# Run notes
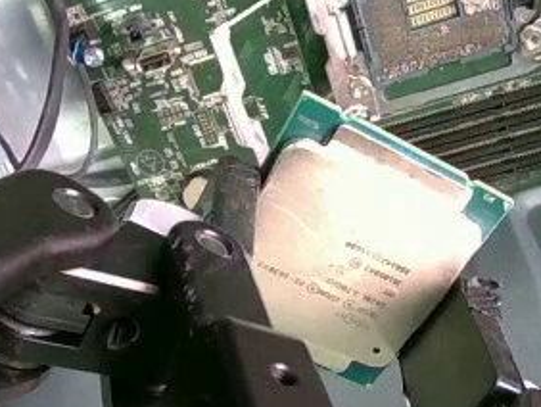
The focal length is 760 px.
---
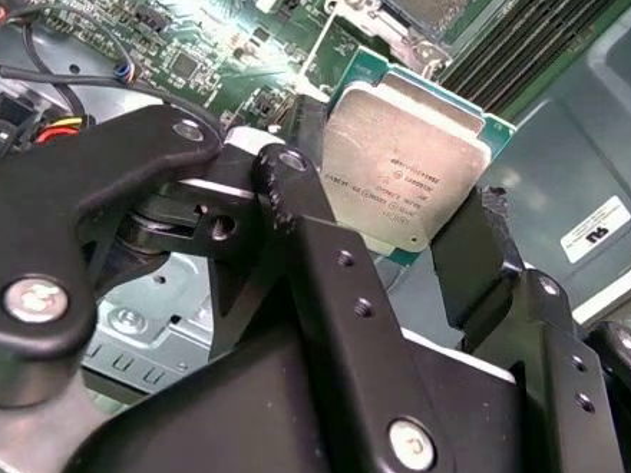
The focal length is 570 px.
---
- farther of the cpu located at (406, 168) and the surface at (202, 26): The surface at (202, 26)
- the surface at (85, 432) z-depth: 6.5 centimetres
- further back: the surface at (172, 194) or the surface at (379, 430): The surface at (172, 194)
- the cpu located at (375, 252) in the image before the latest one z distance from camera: 14.6 centimetres
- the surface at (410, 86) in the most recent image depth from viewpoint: 14.0 centimetres
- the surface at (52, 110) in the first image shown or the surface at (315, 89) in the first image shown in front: The surface at (52, 110) in the first image shown
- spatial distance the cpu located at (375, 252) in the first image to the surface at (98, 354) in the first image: 6.0 centimetres
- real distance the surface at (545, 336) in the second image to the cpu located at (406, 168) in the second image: 6.3 centimetres
